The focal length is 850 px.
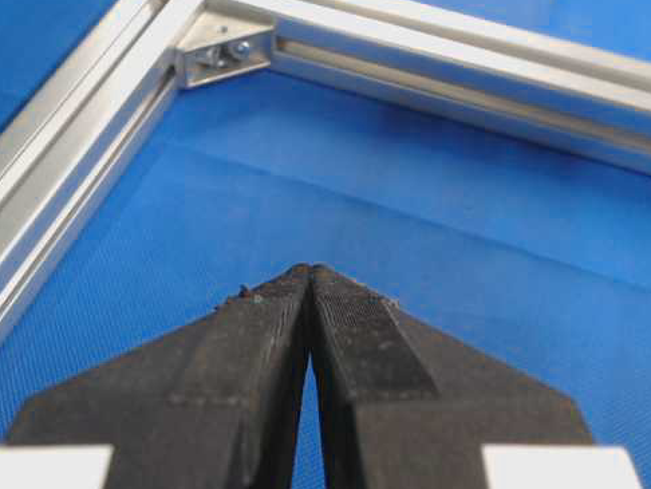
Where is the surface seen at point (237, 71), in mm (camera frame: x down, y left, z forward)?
(-74, 38, 367)

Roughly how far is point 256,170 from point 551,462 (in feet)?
0.896

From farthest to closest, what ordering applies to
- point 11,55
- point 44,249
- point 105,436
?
point 11,55 → point 44,249 → point 105,436

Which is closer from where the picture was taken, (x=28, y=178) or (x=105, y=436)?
(x=105, y=436)

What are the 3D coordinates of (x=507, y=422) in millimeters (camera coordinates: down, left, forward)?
(15, -15, 73)

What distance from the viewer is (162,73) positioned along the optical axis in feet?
1.138

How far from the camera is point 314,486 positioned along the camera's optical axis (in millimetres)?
242

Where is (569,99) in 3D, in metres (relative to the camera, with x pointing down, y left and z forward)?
(-0.057, -0.097, 0.342)

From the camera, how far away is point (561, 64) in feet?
1.157

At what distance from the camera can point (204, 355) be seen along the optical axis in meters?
0.092

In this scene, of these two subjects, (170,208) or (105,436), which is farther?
(170,208)

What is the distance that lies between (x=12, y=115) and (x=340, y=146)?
0.135 m

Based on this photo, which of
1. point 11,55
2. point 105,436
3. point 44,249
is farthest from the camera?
point 11,55

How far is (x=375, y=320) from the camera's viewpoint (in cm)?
10.9

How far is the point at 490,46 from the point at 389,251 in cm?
10.8

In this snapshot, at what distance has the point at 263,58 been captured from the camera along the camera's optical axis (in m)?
0.372

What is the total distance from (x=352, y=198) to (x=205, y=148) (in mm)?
63

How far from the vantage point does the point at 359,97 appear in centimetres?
37.0

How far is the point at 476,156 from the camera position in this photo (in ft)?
1.147

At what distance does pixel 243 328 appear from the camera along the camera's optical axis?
104 mm

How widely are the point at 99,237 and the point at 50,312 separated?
0.036m

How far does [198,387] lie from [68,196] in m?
0.229
